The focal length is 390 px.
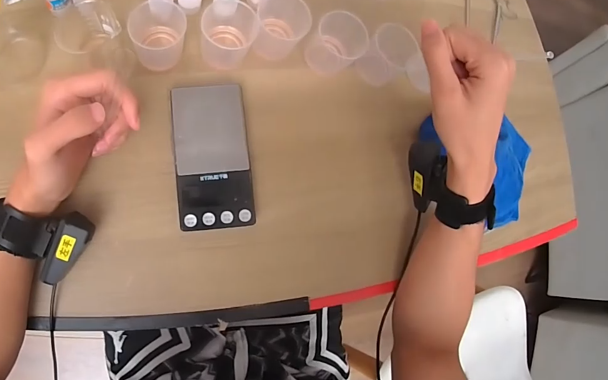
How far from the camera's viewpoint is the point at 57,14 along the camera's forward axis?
322 millimetres

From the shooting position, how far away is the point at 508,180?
1.454 ft

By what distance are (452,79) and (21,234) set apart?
36.3 cm

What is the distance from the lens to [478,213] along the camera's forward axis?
31.6 centimetres

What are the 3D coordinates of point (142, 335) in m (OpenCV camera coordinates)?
(-0.201, 0.197, 0.447)

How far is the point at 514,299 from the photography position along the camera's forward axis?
0.827 meters

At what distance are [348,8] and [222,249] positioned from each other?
0.336 metres

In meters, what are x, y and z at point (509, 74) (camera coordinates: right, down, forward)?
(0.161, -0.080, 0.254)

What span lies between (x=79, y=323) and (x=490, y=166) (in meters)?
0.402

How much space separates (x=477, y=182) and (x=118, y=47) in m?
0.369

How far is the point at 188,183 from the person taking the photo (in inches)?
13.40

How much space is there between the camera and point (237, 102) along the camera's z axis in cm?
35.7

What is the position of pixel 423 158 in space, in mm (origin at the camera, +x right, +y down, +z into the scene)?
(114, -27, 352)

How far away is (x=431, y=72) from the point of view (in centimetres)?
27.1

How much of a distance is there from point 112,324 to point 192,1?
332mm

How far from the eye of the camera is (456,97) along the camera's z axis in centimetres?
26.7

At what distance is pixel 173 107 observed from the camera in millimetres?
339
